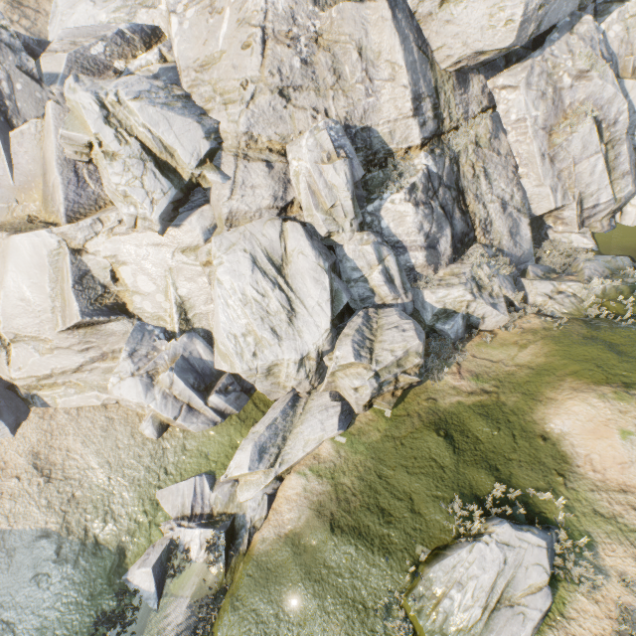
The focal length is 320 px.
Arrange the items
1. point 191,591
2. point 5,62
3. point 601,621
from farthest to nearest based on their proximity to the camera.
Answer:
point 5,62 > point 191,591 > point 601,621

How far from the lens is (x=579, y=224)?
15133mm

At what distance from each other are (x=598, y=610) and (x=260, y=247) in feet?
44.5

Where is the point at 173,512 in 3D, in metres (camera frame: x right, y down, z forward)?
(-4.99, 6.70, 10.97)

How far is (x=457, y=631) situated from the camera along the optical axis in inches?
282

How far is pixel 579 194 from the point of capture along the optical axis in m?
14.5

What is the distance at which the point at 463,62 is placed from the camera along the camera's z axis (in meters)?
12.8

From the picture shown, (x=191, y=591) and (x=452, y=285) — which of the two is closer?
(x=191, y=591)

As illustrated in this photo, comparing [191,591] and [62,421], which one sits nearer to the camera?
[191,591]

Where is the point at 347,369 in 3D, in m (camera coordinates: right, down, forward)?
(1.01, 1.77, 10.99)

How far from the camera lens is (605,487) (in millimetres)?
8422

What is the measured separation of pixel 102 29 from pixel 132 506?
18.9 m

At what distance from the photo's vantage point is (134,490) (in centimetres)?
1147

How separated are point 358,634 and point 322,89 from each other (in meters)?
17.4

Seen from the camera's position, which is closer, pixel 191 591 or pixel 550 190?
pixel 191 591

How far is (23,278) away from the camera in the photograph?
1264cm

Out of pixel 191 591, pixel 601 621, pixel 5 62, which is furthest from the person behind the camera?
pixel 5 62

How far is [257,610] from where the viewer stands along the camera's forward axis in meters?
8.51

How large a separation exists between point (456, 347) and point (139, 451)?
13.0m

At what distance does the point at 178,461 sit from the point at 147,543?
253 centimetres

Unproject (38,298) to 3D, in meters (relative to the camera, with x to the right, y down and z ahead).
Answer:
(-11.19, -0.78, 12.72)

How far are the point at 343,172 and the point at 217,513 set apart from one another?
12.6 metres

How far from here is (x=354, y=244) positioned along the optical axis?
12516mm
